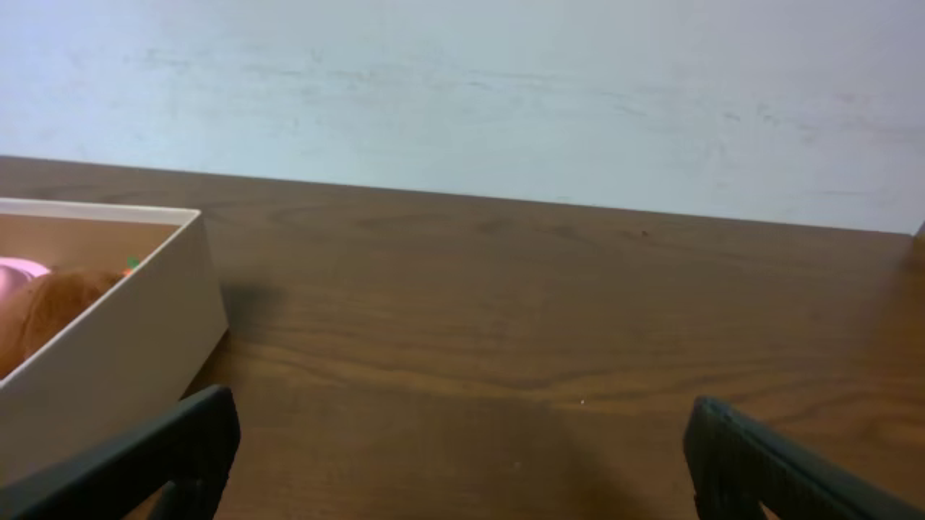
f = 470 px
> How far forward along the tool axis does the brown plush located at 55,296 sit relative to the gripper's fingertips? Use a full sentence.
Ignoring sideways offset, the brown plush located at 55,296 is ahead of the fingertips along the tool axis by 0.142 m.
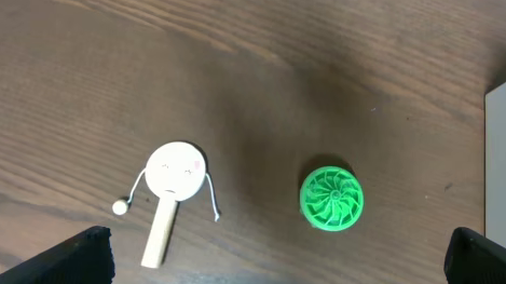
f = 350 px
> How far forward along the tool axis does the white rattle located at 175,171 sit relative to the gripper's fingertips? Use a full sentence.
Ignoring sideways offset, the white rattle located at 175,171 is ahead of the fingertips along the tool axis by 0.178 m.
